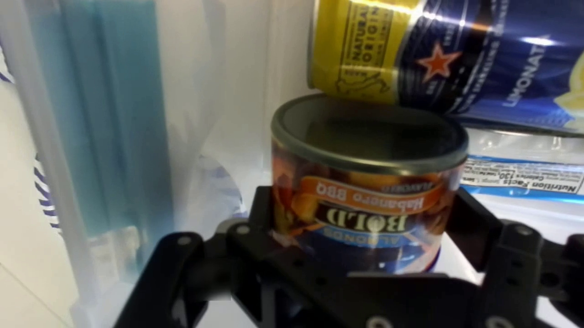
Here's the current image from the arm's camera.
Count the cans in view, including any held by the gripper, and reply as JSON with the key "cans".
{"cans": 2}

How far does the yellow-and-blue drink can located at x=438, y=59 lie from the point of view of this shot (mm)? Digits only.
115

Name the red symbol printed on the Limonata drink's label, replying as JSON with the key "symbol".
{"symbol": "star"}

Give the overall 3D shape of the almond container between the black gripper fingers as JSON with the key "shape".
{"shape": "cylinder"}

